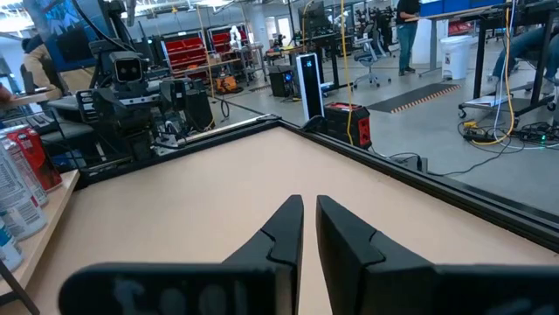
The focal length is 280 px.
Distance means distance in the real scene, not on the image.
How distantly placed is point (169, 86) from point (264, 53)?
176.62 inches

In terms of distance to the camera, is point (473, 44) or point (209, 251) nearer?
point (209, 251)

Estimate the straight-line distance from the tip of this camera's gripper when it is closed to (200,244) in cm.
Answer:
30.0

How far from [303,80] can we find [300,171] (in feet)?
6.446

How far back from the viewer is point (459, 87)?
4021 mm

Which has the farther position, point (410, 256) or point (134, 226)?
point (134, 226)

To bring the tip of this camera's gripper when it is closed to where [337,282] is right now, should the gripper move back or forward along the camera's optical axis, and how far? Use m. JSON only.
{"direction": "back", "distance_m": 0.029}

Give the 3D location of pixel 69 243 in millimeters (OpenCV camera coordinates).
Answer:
(-326, 126, 427)

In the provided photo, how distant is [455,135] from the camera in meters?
2.619

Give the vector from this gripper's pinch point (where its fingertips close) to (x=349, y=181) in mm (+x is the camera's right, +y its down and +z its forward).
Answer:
(98, 14, 343)

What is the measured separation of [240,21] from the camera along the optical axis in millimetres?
4506

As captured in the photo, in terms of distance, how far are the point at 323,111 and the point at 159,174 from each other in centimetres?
203.0

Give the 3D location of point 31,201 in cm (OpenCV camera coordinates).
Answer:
(-34.7, 5.6, 38.5)

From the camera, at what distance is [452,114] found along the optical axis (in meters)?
3.140

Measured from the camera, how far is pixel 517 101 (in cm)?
278.0

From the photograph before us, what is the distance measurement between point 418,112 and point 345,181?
3371 millimetres

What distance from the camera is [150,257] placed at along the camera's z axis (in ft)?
1.191

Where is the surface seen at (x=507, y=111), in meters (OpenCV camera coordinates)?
(2.226, -0.489, 2.758)

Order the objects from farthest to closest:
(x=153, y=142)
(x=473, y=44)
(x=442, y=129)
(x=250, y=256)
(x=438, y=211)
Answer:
1. (x=473, y=44)
2. (x=442, y=129)
3. (x=153, y=142)
4. (x=438, y=211)
5. (x=250, y=256)

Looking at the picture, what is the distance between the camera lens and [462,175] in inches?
78.88

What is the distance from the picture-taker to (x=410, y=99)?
12.794 feet

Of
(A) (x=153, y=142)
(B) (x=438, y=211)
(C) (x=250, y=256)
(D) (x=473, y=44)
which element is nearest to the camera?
(C) (x=250, y=256)

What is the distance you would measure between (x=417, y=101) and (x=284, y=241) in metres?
4.200

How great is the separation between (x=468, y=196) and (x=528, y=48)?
3.115m

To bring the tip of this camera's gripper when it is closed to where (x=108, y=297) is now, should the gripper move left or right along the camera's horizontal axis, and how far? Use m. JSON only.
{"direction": "left", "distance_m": 0.032}

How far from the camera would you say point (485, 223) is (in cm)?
31.3
